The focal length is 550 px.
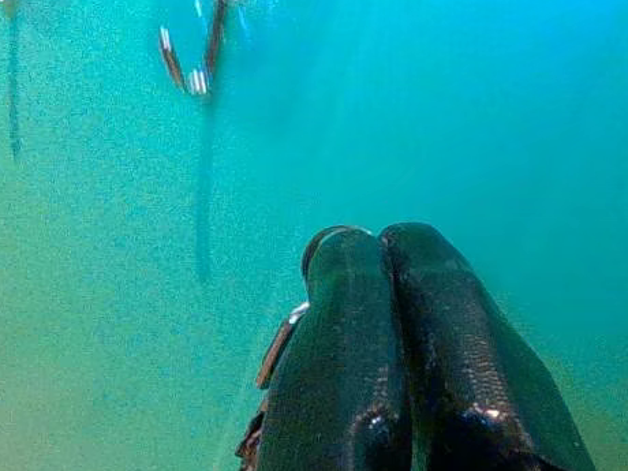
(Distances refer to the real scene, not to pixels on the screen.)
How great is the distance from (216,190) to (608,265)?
3.92 inches

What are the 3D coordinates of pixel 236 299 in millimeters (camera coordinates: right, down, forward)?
(-21, 18, 154)

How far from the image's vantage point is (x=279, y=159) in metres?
0.138

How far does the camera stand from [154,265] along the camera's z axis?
0.175 m

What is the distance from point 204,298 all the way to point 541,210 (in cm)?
10.0

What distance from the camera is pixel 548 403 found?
0.202 ft

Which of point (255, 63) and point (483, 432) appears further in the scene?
point (255, 63)

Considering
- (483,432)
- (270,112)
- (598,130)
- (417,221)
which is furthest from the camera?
(270,112)

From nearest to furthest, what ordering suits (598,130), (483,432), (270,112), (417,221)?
(483,432), (598,130), (417,221), (270,112)

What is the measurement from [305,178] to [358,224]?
0.019m

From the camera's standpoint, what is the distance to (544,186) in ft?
0.323

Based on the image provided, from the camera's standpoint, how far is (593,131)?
9.3 centimetres

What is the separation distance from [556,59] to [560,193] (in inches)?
0.95

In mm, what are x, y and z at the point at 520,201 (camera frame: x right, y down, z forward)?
(39, -6, 101)

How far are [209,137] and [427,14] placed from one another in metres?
0.069

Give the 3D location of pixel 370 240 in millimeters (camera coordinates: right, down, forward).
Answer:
(10, 1, 99)

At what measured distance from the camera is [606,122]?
0.302 feet

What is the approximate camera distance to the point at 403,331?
7.1 cm

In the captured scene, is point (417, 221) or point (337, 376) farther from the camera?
point (417, 221)

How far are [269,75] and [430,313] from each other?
0.088 meters

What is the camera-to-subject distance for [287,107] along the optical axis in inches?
5.29

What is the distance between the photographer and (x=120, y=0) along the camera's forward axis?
166 millimetres

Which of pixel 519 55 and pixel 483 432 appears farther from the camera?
pixel 519 55
